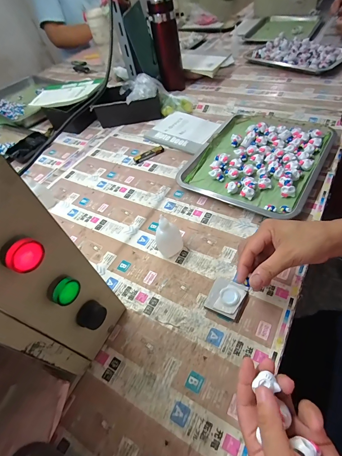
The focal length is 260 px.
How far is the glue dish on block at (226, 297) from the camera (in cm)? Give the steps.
Edge pixels: (233, 281), (218, 314)
Physical span ≈ 5.4 cm
Apparent span = √((233 - 218)² + (314 - 281)²) = 36 px
Depth = focal length × physical span / apparent span = 260 × 5.4 / 36 = 39.0 cm
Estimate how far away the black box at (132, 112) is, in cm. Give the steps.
Edge pixels: (93, 110), (159, 99)
Physical span ≈ 20.6 cm
Apparent span = √((159 - 93)² + (110 - 99)²) = 67 px
Depth = focal length × physical span / apparent span = 260 × 20.6 / 67 = 79.9 cm
